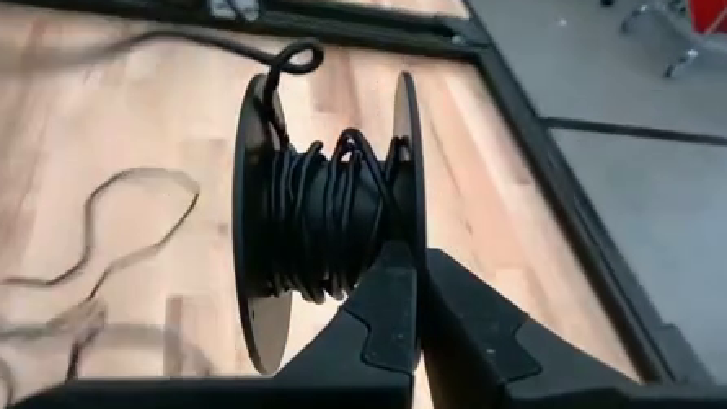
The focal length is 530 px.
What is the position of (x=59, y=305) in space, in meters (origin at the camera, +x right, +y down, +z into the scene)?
(-0.191, 0.063, 0.335)

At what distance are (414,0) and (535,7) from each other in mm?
2285

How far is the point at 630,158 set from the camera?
2.048 metres

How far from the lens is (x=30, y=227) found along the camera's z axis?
0.362 m

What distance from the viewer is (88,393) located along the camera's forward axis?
3.5 cm

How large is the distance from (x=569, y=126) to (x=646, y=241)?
55.5 cm

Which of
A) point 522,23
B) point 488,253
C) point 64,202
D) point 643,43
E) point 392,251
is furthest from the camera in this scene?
point 643,43

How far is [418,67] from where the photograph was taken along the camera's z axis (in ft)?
2.066

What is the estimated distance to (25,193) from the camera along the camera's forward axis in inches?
14.86

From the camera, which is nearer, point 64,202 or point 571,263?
point 64,202

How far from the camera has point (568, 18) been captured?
2.751 metres

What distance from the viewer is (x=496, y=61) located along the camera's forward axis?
66.0cm

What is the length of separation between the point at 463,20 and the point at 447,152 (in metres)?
0.256

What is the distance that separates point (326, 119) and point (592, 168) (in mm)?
1671

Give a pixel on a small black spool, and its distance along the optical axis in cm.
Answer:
[330, 214], 12.1 cm

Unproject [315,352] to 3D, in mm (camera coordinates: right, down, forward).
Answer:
(-6, 18, 64)

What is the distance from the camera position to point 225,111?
1.600 feet

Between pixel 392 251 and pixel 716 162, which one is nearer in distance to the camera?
pixel 392 251
